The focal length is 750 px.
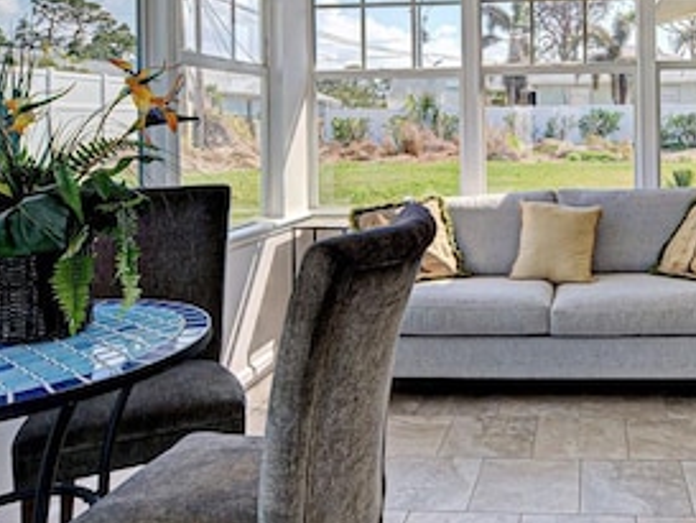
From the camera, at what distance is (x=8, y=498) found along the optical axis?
1.90 m

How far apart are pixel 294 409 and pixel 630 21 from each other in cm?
352

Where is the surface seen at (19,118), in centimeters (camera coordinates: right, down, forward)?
(-64, -30, 167)

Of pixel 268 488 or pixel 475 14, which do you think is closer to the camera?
pixel 268 488

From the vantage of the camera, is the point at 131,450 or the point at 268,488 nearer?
the point at 268,488

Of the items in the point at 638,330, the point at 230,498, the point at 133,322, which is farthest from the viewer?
the point at 638,330

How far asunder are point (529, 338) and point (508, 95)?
5.22 ft

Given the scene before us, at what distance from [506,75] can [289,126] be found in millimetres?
1255

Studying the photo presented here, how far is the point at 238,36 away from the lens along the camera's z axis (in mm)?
3824

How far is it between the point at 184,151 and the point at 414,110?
154 cm

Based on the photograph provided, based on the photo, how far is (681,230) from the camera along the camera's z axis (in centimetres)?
344

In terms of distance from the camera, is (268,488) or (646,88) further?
(646,88)

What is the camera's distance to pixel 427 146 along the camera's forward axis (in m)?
4.34

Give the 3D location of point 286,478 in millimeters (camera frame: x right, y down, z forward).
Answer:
(-78, 322, 1217)

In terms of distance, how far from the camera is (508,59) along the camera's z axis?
4.13 m

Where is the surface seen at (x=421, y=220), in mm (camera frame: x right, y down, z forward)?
(136, -74, 1328)

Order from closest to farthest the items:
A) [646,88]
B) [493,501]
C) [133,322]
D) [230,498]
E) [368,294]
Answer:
1. [368,294]
2. [230,498]
3. [133,322]
4. [493,501]
5. [646,88]

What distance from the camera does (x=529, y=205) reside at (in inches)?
146

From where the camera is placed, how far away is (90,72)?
2757 mm

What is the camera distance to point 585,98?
403 cm

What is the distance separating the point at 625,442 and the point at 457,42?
2.48 metres

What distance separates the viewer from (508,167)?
422 cm

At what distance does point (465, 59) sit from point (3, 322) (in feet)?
10.2
